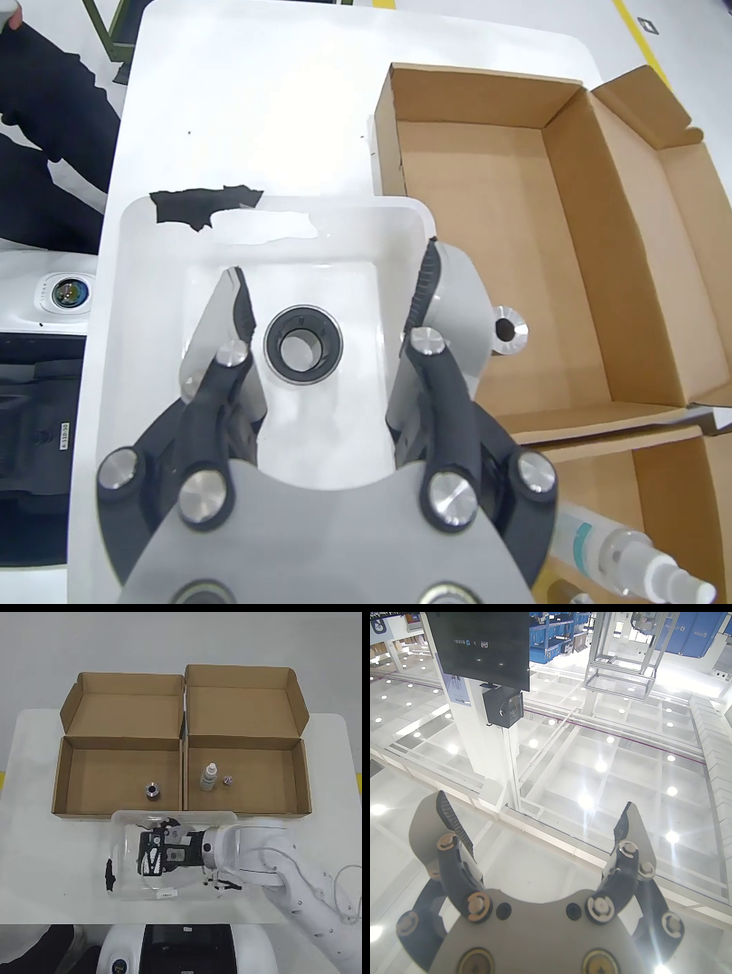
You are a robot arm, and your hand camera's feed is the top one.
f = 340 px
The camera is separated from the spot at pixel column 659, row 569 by 180 mm.
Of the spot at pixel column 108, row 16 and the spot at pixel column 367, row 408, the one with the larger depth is the spot at pixel column 108, row 16.
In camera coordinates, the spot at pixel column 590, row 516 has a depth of 230 mm.
